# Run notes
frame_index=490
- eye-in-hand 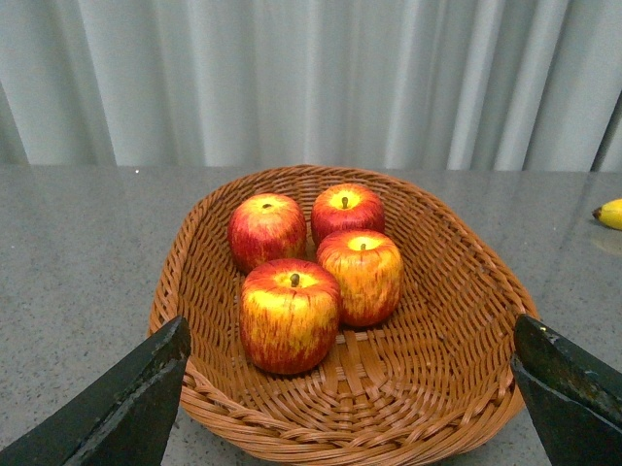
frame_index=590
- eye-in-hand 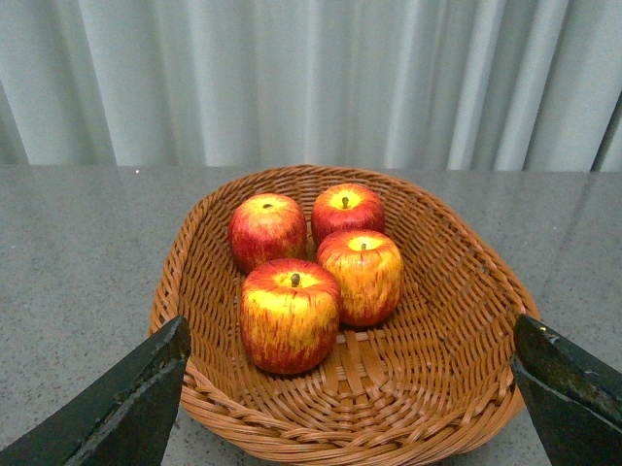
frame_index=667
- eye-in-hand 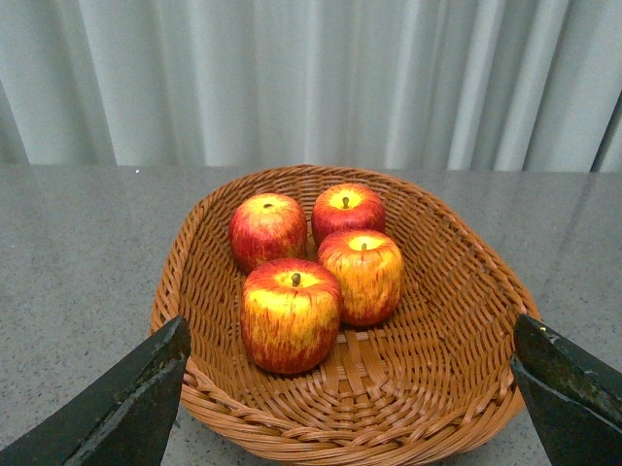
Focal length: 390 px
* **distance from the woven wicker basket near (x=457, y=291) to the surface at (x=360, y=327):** 8.0 centimetres
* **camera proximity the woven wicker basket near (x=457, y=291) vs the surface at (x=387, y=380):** the surface at (x=387, y=380)
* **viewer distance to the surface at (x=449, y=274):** 31.5 centimetres
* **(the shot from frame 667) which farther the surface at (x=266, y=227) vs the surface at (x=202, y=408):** the surface at (x=266, y=227)
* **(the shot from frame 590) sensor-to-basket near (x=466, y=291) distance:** 28.8 centimetres
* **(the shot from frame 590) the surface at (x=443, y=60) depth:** 59.6 centimetres
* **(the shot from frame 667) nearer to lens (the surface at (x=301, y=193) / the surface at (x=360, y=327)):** the surface at (x=360, y=327)
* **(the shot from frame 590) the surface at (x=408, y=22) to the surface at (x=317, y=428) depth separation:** 31.6 centimetres
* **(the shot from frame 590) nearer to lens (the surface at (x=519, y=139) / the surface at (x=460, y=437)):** the surface at (x=460, y=437)
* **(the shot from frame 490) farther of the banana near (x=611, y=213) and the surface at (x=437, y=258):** the banana near (x=611, y=213)
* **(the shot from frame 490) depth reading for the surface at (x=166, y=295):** 24.9 centimetres
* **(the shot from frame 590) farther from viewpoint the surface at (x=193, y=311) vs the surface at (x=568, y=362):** the surface at (x=193, y=311)
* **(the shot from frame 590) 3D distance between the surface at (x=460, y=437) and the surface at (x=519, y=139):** 59.7 centimetres
